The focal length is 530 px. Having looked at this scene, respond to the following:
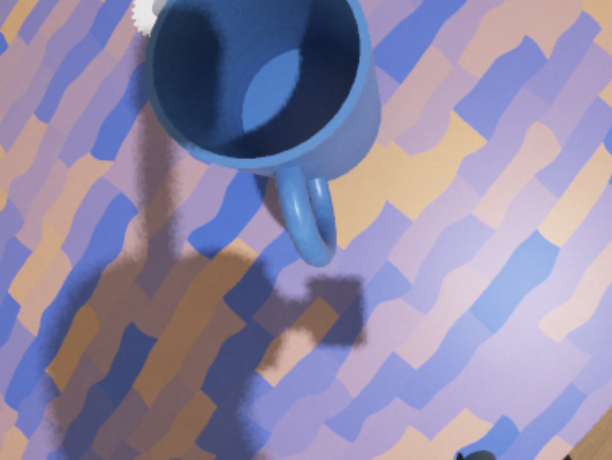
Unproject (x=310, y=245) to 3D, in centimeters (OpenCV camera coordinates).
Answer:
(0.1, 0.5, 17.9)

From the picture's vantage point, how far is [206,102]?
8.43 inches

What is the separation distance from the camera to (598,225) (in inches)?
9.51

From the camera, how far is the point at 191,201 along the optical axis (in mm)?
277

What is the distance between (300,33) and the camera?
236 millimetres

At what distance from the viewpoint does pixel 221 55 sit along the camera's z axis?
21.7cm

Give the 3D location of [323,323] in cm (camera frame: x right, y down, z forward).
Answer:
(0.9, 4.8, 26.8)

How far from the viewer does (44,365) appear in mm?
299

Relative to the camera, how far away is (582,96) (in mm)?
240

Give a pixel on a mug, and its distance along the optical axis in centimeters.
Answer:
[269,80], 26.4 centimeters

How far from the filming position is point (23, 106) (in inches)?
11.61
